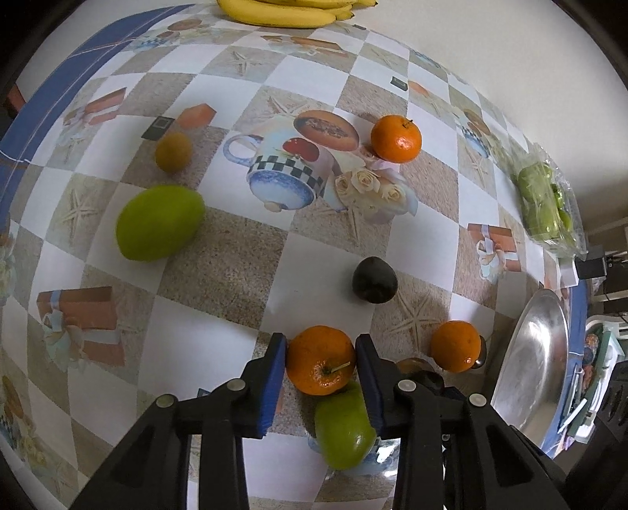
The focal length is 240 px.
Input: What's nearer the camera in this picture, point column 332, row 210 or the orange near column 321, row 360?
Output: I'd say the orange near column 321, row 360.
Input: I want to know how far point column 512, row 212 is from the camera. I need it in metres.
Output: About 0.215m.
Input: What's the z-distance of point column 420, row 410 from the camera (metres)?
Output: The depth is 0.062m.
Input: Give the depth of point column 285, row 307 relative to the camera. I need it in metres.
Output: It's roughly 0.139m from the lens.
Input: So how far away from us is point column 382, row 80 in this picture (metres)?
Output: 0.190m or so.
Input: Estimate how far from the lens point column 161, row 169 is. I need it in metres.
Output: It's about 0.119m away.
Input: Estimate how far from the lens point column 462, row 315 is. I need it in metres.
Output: 0.172m from the camera.
